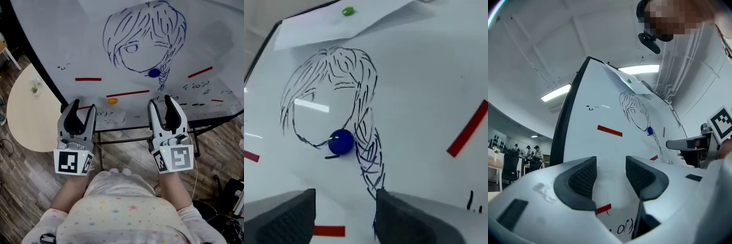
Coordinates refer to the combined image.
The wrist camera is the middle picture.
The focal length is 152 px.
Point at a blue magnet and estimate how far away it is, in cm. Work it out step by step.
Location: (340, 141)
Edges: (331, 149), (351, 135)
Span in pixels = √((351 - 331)² + (149 - 135)²) = 24 px
True span ≈ 2.6 cm
Depth = focal length · true span / span in pixels = 152 · 2.6 / 24 = 16.5 cm
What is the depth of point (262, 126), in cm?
22.3
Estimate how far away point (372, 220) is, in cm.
12.2
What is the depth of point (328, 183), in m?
0.152
